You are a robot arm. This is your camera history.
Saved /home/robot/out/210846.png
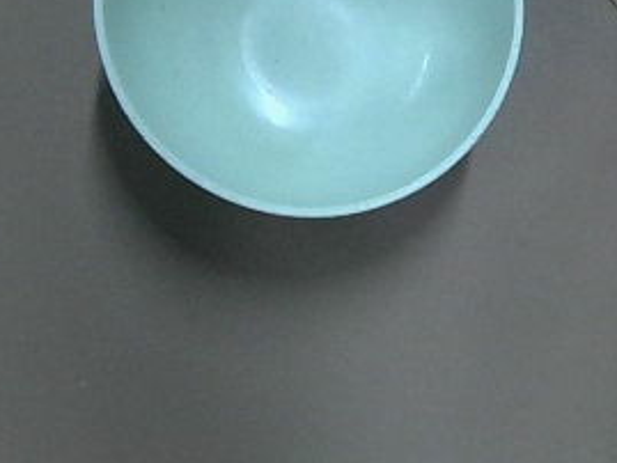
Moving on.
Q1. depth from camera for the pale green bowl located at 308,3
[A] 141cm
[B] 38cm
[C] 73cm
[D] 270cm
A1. [B] 38cm

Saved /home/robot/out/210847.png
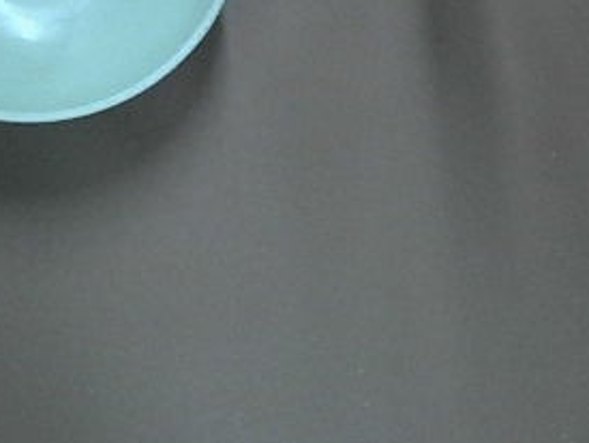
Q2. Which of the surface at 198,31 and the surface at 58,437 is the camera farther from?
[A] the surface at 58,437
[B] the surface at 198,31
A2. [A] the surface at 58,437

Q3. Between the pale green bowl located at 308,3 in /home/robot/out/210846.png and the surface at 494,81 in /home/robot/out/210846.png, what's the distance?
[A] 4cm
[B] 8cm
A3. [B] 8cm

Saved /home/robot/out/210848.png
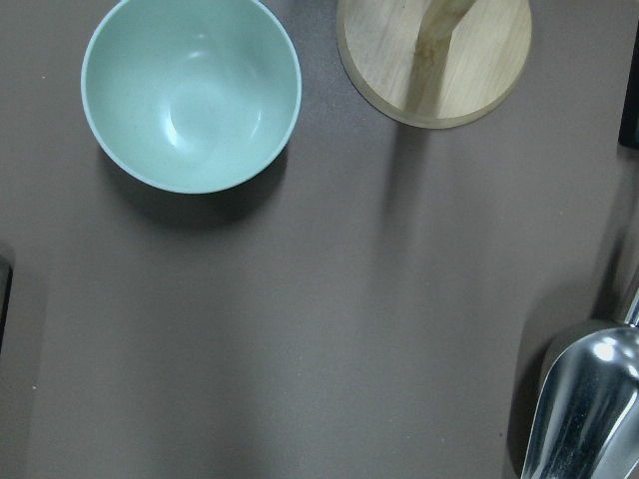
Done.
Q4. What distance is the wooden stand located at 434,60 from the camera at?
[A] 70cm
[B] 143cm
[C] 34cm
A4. [C] 34cm

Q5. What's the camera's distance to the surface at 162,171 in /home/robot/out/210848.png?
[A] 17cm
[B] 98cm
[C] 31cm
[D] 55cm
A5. [C] 31cm

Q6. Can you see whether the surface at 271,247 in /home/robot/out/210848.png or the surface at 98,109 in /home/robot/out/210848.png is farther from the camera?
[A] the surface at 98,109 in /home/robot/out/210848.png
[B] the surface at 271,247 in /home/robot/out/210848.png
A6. [B] the surface at 271,247 in /home/robot/out/210848.png

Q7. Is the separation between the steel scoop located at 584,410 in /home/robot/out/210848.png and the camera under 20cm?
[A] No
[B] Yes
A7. [A] No

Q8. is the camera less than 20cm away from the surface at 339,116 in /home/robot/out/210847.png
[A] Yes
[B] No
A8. [B] No

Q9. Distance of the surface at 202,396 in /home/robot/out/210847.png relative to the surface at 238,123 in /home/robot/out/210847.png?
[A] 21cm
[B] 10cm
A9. [B] 10cm

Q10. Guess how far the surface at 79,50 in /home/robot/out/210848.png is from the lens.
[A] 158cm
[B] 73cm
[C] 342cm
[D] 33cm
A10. [D] 33cm

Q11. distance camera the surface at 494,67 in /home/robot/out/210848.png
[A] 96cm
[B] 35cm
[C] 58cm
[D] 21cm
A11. [B] 35cm

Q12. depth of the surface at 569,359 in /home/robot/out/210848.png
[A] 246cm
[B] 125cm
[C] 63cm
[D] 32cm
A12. [D] 32cm

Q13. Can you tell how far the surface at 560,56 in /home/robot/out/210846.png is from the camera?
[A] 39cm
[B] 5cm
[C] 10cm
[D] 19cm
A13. [A] 39cm

